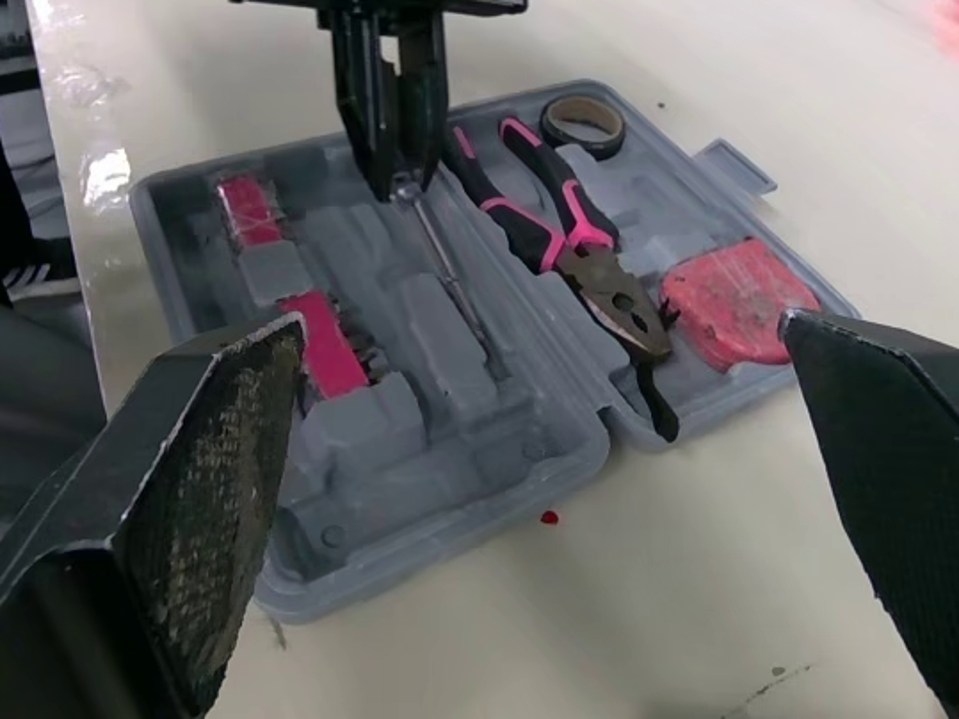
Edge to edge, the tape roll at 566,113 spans 4.2 cm.
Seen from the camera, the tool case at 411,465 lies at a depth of 23.0 cm.
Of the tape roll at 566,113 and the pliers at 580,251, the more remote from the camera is the tape roll.
